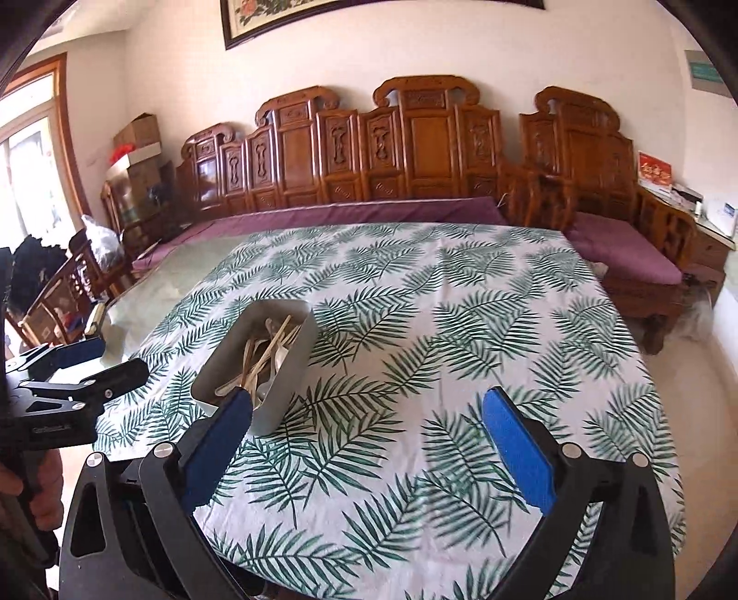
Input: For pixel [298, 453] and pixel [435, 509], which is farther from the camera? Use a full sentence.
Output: Ranking pixel [298, 453] and pixel [435, 509] by depth, the farther comes out as pixel [298, 453].
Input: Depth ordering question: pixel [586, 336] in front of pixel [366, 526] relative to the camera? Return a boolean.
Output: False
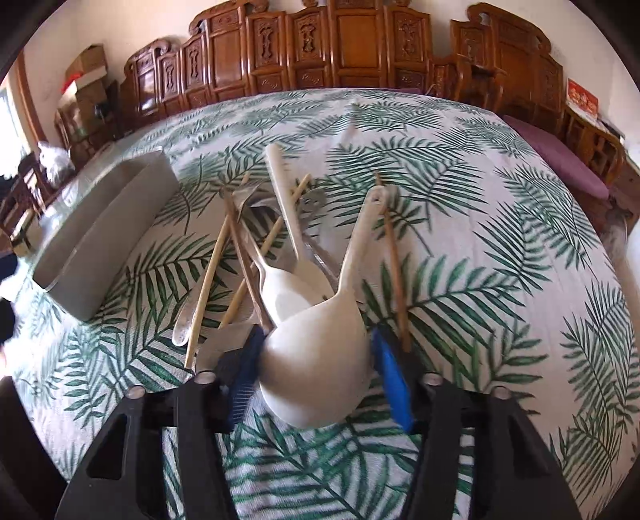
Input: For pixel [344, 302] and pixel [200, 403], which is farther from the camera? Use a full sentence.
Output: Ranking pixel [344, 302] and pixel [200, 403] by depth, the farther comes out as pixel [344, 302].
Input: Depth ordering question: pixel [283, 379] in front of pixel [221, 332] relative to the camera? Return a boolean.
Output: True
